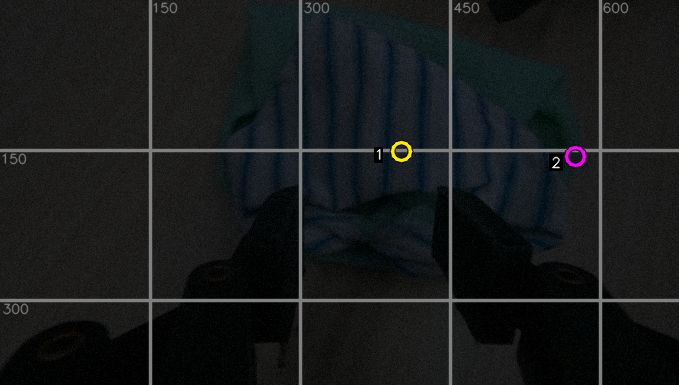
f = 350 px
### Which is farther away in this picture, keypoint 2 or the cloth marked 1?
Keypoint 2, by depth.

